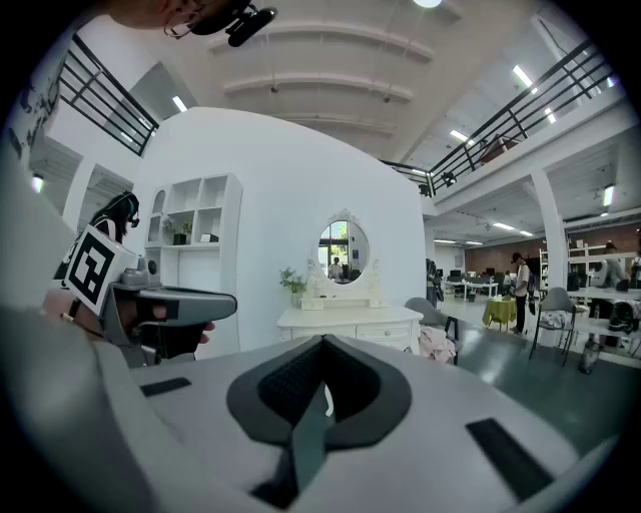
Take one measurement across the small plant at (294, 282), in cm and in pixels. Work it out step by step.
Physical span ≈ 24.9 cm
Opposite edges: (279, 271), (304, 290)
Span in the image = √((304 − 279)² + (290 − 271)²) = 31 px
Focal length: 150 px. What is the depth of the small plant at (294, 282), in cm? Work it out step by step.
Distance from the camera = focal length × physical span / span in the image = 150 × 24.9 / 31 = 120.5 cm
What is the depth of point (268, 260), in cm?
128.4
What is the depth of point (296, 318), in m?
0.97
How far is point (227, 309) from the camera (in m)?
0.16
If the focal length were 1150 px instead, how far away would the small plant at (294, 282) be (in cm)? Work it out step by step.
Distance from the camera = focal length × physical span / span in the image = 1150 × 24.9 / 31 = 923.7 cm
